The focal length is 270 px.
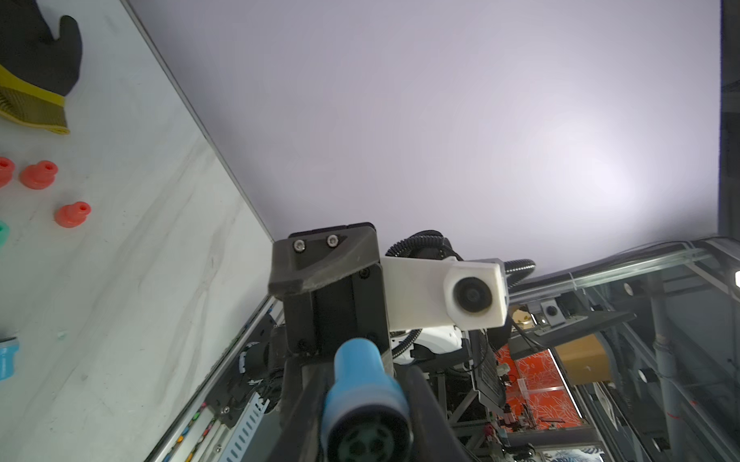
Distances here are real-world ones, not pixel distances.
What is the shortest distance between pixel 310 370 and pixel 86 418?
0.36 m

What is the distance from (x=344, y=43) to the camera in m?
0.55

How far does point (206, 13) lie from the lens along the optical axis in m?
0.57

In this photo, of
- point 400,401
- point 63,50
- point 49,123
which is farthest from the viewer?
point 63,50

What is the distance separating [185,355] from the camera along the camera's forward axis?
44.3 centimetres

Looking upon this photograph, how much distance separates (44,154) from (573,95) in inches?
33.44

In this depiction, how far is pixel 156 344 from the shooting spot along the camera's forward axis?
16.24 inches

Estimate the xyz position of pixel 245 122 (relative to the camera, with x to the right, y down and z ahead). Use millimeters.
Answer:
(-303, -246, 658)

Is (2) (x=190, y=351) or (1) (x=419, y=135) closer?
(2) (x=190, y=351)

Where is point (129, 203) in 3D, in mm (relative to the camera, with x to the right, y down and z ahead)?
(-388, -42, 437)

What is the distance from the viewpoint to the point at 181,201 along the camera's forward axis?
0.52m

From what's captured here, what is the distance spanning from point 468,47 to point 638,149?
38.3 cm

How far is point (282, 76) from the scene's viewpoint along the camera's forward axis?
600 mm

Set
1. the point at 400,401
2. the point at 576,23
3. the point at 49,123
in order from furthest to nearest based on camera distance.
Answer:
the point at 576,23, the point at 49,123, the point at 400,401

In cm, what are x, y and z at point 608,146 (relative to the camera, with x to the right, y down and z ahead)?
(47.4, -15.8, 54.3)

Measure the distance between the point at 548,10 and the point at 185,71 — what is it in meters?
0.76

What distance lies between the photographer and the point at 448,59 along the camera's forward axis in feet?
1.74

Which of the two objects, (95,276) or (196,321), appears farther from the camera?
(196,321)

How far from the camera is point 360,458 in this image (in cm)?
7.3

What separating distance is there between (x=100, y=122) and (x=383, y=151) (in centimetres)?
50.4

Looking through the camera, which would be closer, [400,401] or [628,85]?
[400,401]

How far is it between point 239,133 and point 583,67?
2.411ft

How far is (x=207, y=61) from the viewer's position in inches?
24.17
